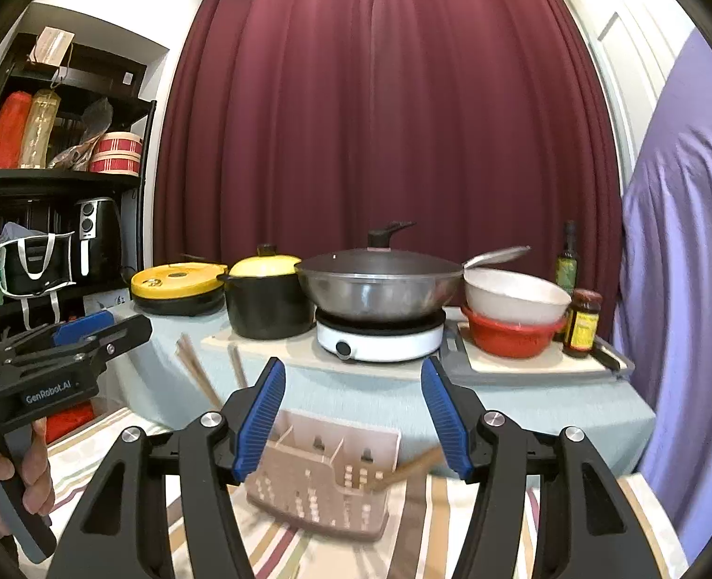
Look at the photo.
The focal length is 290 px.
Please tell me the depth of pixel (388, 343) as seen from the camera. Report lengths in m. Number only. 0.47
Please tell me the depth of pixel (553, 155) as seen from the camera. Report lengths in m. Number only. 0.68
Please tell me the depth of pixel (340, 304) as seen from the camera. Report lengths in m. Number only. 0.47
